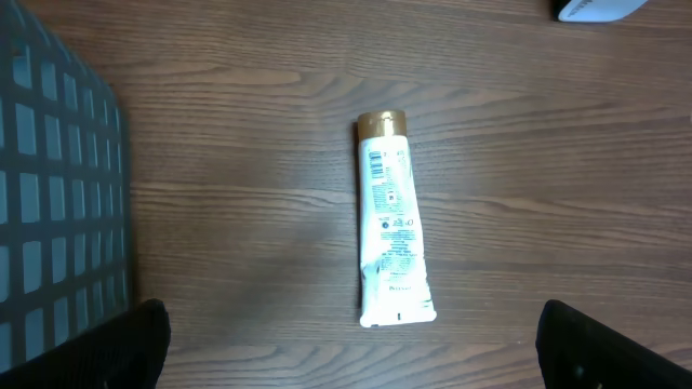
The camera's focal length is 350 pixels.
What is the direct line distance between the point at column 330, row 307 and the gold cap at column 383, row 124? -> about 192 millimeters
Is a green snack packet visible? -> no
